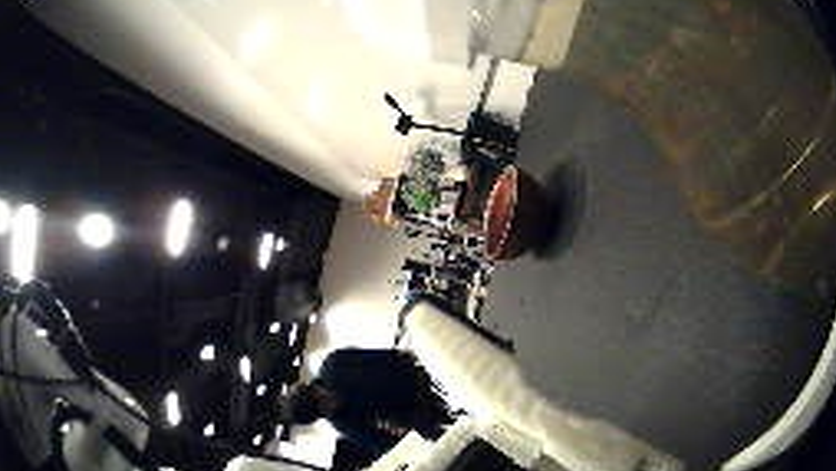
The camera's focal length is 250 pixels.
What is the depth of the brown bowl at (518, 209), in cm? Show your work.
Real span ≈ 14.8 cm
Edge pixels: (518, 169), (518, 255)
Span in the image = 255 - 169 = 86 px
Distance = focal length · real span / span in the image = 250 · 14.8 / 86 = 43.0 cm
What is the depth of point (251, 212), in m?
3.844
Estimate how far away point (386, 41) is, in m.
0.809
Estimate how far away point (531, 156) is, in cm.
65.1
